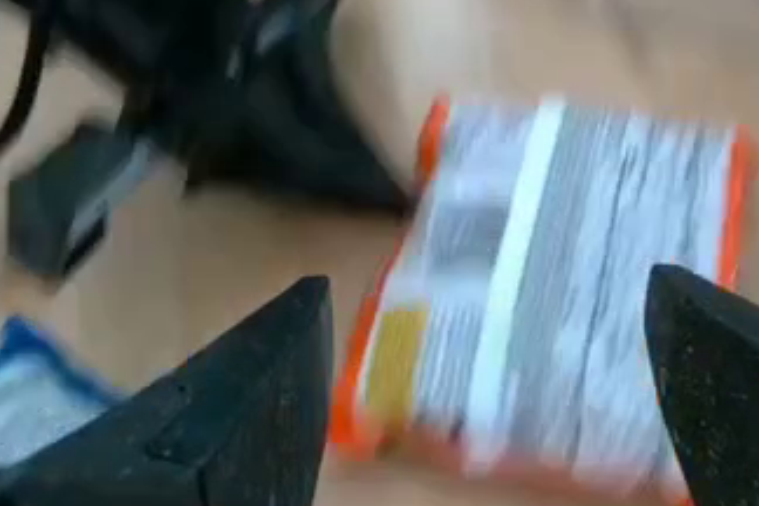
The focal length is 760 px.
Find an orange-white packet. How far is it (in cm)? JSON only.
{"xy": [497, 385], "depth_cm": 20.2}
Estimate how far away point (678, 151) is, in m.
0.234
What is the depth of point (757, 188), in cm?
26.9
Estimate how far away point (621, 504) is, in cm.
21.2
